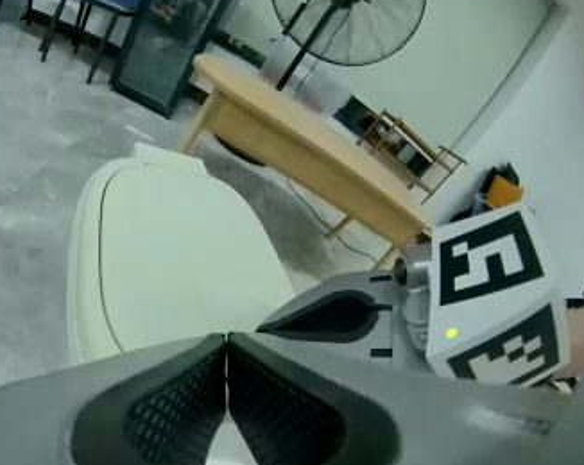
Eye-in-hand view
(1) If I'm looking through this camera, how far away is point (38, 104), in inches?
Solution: 26.5 in
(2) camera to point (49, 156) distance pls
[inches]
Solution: 23.4 in
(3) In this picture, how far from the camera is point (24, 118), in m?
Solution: 0.590 m
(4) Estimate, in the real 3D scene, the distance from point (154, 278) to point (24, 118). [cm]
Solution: 98.6 cm
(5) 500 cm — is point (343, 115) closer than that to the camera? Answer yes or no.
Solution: yes
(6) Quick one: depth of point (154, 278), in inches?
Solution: 7.8 in
